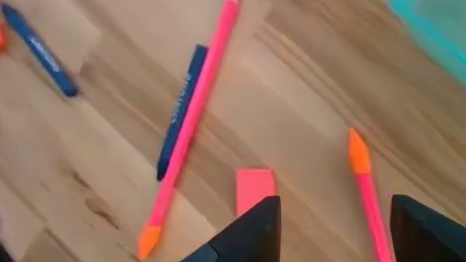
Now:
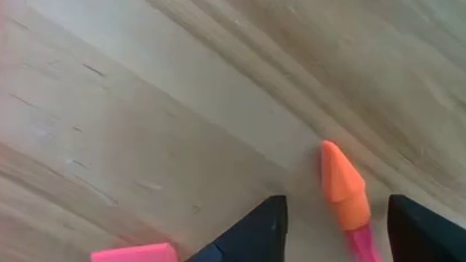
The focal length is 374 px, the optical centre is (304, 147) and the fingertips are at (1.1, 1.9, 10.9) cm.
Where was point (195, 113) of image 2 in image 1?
[297, 113]
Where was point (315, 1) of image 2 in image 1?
[355, 64]
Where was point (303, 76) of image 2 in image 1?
[346, 98]
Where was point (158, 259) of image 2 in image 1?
[264, 178]
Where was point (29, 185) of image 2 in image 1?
[220, 138]
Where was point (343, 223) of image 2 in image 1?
[355, 171]
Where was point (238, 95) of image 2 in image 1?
[316, 106]
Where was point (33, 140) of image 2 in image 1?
[228, 118]
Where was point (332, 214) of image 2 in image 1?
[351, 166]
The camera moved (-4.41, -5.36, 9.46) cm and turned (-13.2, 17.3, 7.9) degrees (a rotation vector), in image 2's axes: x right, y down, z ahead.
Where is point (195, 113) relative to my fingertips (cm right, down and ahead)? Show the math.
In image 1: (297, 113)
Lens distortion: small
Without the rotation = (297, 113) rotated by (13.2, -17.3, -7.9) degrees = (164, 27)
Shift in y = 27 - 113 = -86 px
Pixels from centre = 27 - 147 = -120 px
Depth = (focal length * move down - pixels from centre * move ahead) / shift = (374 * (-5.36) - (-120) * 9.46) / (-86) = (-2004.64 - (-1135.2)) / (-86) = -869.44 / (-86) = 10.1 cm
Right of the camera = (x - centre x) * depth / focal length = (195 - 304) * 10.1 / 374 = -2.9 cm
Down from the camera = (y - centre y) * depth / focal length = (113 - 147) * 10.1 / 374 = -0.9 cm
Offset = (right, down, depth) - fingertips = (-2.9, -0.9, 10.1) - (1.1, 1.9, 10.9) = (-4.0, -2.8, -0.8) cm
Between the fingers? no
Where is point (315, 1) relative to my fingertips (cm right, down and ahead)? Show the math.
In image 1: (355, 64)
Lens distortion: small
Without the rotation = (355, 64) rotated by (13.2, -17.3, -7.9) degrees = (221, -34)
Shift in x = 221 - 315 = -94 px
Pixels from centre = 221 - 304 = -83 px
Depth = (focal length * move right - pixels from centre * move ahead) / shift = (374 * (-4.41) - (-83) * 9.46) / (-94) = (-1649.34 - (-785.18)) / (-94) = -864.16 / (-94) = 9.2 cm
Right of the camera = (x - centre x) * depth / focal length = (315 - 304) * 9.2 / 374 = 0.3 cm
Down from the camera = (y - centre y) * depth / focal length = (1 - 147) * 9.2 / 374 = -3.6 cm
Offset = (right, down, depth) - fingertips = (0.3, -3.6, 9.2) - (1.1, 1.9, 10.9) = (-0.8, -5.5, -1.7) cm
Between the fingers? no
